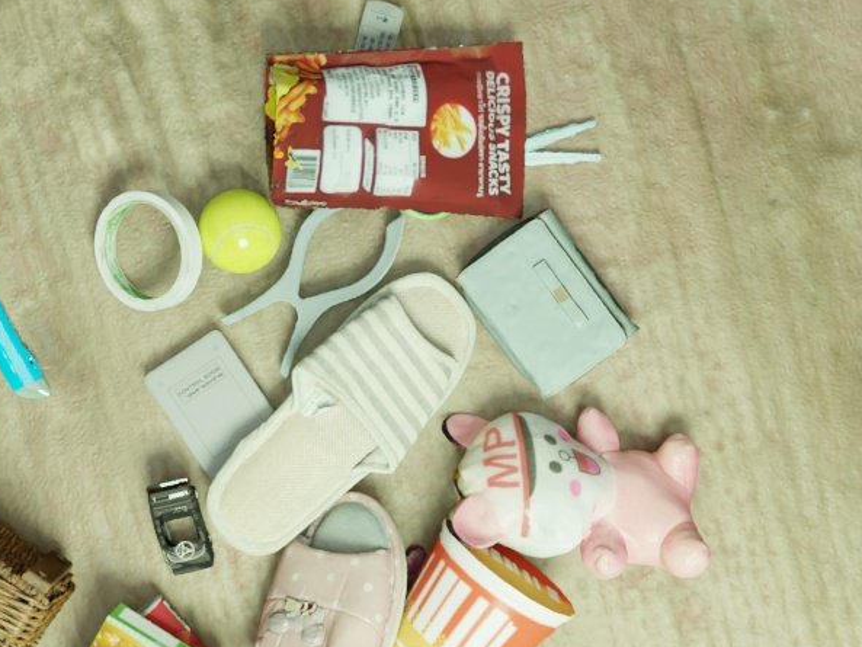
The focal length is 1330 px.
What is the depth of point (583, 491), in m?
1.018
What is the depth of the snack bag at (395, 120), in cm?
103.5
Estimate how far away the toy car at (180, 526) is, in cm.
106.7
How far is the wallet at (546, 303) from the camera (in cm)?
107.1
